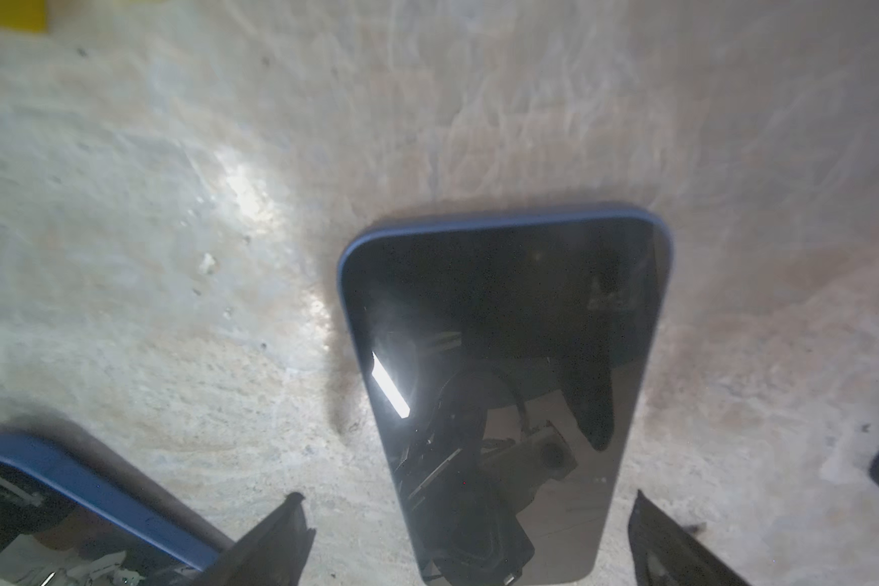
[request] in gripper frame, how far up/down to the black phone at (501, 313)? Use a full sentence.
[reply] The up/down move of the end effector in its own frame that lines it up with the black phone at (501, 313) is 0.051 meters up.
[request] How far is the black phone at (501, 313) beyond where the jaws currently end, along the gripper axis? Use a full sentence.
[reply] The approach-axis offset between the TCP and the black phone at (501, 313) is 0.011 meters.
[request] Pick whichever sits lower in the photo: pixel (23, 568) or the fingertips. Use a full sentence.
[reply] Pixel (23, 568) is lower in the photo.
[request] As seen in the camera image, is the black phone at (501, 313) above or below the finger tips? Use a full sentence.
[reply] In the camera image, the black phone at (501, 313) is above the finger tips.
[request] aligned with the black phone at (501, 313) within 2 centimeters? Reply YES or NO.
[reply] NO
